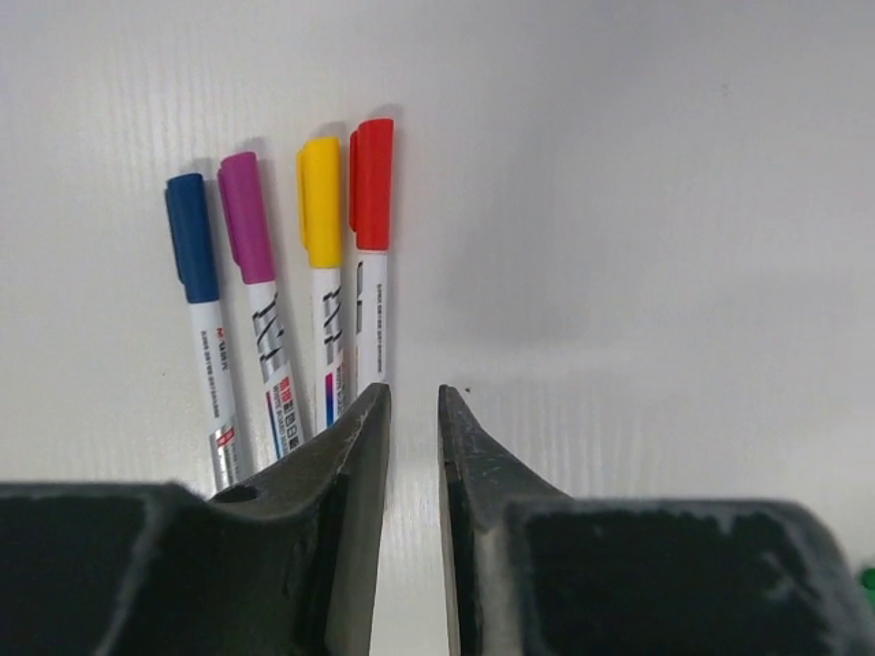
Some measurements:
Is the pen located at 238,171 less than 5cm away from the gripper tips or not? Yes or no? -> no
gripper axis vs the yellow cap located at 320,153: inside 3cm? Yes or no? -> no
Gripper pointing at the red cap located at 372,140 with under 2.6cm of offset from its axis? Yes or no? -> no
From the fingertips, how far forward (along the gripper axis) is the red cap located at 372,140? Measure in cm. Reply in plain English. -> About 7.5cm, forward only.
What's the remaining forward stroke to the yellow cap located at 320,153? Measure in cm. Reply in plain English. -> 7.1cm more.
